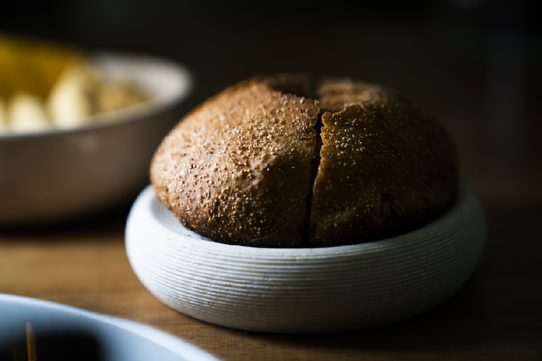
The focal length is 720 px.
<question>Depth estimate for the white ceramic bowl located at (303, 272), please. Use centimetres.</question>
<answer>27.3 centimetres.</answer>
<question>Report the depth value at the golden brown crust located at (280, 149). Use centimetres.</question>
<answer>29.1 centimetres.</answer>
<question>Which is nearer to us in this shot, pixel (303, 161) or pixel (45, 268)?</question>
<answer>Pixel (303, 161).</answer>
